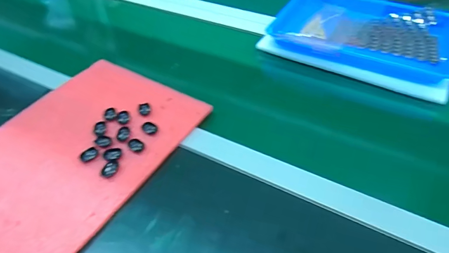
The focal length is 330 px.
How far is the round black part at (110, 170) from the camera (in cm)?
44.9
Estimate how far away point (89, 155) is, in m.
0.463
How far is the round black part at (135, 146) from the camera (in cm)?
47.7
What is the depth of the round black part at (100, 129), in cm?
50.3
